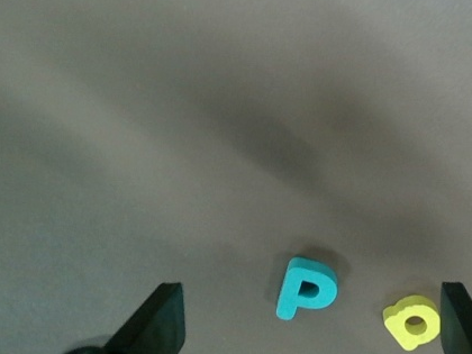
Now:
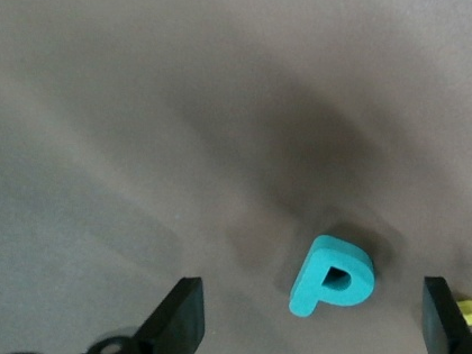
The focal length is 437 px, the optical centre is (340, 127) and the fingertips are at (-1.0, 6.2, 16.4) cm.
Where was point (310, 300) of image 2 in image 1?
[291, 306]
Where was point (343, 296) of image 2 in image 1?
[314, 301]
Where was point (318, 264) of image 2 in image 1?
[293, 279]
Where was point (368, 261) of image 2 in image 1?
[331, 274]
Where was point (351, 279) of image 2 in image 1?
[319, 289]
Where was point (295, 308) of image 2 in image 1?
[280, 313]
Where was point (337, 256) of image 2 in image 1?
[307, 273]
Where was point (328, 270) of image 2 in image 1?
[301, 283]
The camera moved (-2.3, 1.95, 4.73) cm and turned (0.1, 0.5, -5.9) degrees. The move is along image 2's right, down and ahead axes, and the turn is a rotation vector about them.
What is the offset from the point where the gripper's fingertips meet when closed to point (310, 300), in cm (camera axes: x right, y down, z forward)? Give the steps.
In image 1: (291, 306)
Lens distortion: small
Corrected for the turn = (291, 306) rotated by (-0.1, -0.5, 5.9) degrees = (269, 301)
Shift in x = 269 - 310 = -41 px
Pixels from centre = 269 - 340 = -71 px
Depth = (focal length × move right - pixels from centre × move ahead) / shift = (437 × (-2.3) - (-71) × 4.73) / (-41) = (-1005.1 - (-335.83)) / (-41) = -669.27 / (-41) = 16.3 cm
Right of the camera = (x - centre x) × depth / focal length = (310 - 340) × 16.3 / 437 = -1.1 cm
Down from the camera = (y - centre y) × depth / focal length = (300 - 127) × 16.3 / 437 = 6.5 cm
Offset = (right, down, depth) - fingertips = (-1.1, 6.5, 16.3) - (-1.0, 6.2, 16.4) = (-0.1, 0.3, -0.1) cm
Between the fingers? yes
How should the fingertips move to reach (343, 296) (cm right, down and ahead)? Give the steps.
In image 1: (314, 301)
Lens distortion: small
Corrected for the turn = (314, 301) rotated by (-0.1, -0.5, 5.9) degrees = (292, 298)
Shift in x = 292 - 343 = -51 px
Pixels from centre = 292 - 340 = -48 px
Depth = (focal length × move right - pixels from centre × move ahead) / shift = (437 × (-2.3) - (-48) × 4.73) / (-51) = (-1005.1 - (-227.04)) / (-51) = -778.06 / (-51) = 15.3 cm
Right of the camera = (x - centre x) × depth / focal length = (343 - 340) × 15.3 / 437 = 0.1 cm
Down from the camera = (y - centre y) × depth / focal length = (296 - 127) × 15.3 / 437 = 5.9 cm
Offset = (right, down, depth) - fingertips = (0.1, 5.9, 15.3) - (-1.0, 6.2, 16.4) = (1.1, -0.3, -1.1) cm
Between the fingers? yes
